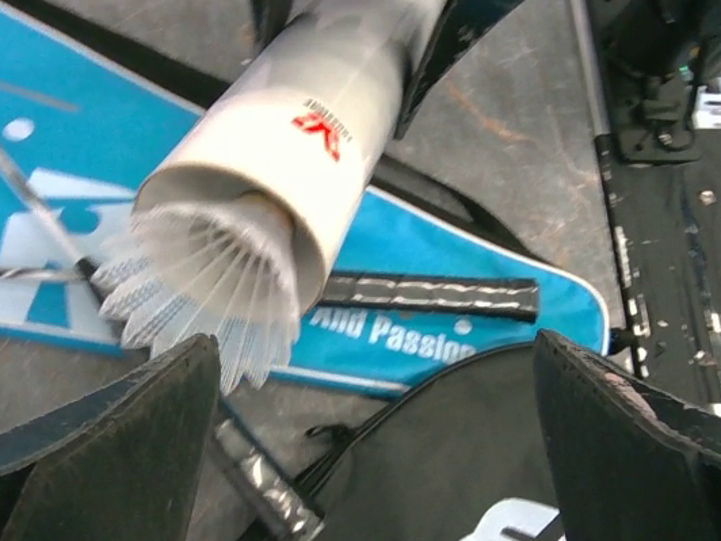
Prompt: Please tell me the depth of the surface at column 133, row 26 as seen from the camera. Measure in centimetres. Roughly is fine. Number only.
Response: 44

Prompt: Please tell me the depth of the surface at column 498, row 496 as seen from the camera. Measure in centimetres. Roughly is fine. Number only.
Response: 33

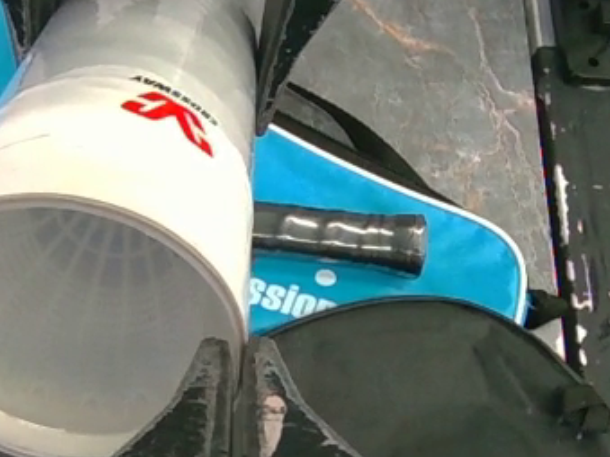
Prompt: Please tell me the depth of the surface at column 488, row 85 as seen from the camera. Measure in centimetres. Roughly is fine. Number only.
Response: 45

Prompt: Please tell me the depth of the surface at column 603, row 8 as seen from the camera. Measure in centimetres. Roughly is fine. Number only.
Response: 47

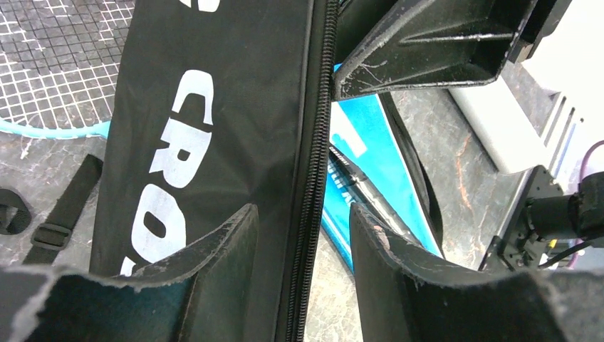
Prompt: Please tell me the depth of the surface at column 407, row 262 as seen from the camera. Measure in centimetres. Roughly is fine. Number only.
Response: 8

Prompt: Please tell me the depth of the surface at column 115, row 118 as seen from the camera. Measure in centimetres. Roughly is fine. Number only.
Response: 23

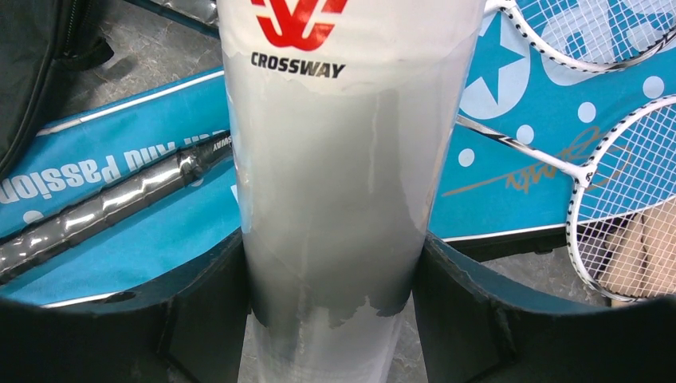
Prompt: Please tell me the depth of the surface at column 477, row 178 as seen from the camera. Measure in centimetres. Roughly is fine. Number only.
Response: 30

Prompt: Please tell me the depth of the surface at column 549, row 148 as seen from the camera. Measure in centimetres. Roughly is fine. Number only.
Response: 31

